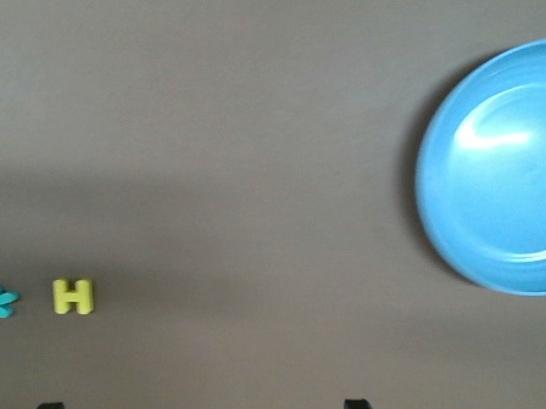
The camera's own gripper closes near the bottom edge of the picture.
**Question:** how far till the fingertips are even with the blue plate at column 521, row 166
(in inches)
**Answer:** It's 8.9 in.

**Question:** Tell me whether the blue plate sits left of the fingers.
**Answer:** No

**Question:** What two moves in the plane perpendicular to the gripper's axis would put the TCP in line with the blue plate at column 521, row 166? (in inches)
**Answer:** Go 9.5 in right and 3.6 in up.

